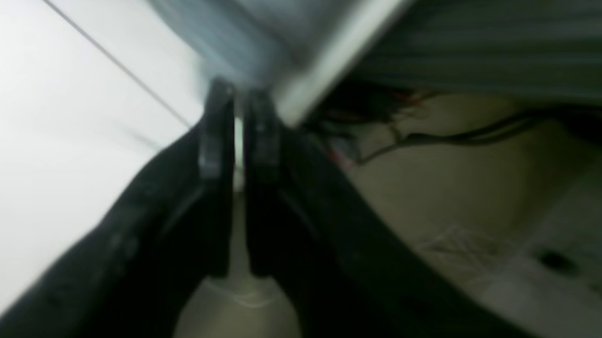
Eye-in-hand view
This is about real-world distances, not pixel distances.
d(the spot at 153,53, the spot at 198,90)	2.4 centimetres.
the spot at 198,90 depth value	17.9 centimetres.
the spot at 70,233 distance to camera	17.2 centimetres.
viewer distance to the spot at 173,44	17.0 centimetres.
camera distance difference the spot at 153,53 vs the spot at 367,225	9.4 centimetres.
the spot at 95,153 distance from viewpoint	16.8 centimetres.
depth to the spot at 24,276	16.8 centimetres.
